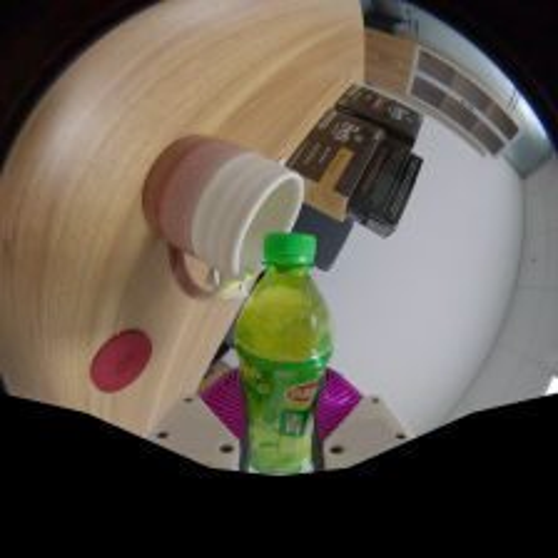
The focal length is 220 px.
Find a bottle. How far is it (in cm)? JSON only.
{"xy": [287, 349], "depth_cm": 9.1}
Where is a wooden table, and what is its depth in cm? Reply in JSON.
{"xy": [150, 125], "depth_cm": 8.4}
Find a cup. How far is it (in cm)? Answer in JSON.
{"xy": [232, 205], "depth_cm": 9.5}
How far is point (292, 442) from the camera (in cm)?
10.5
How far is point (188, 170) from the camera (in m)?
0.10
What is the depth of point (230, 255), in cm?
10.3
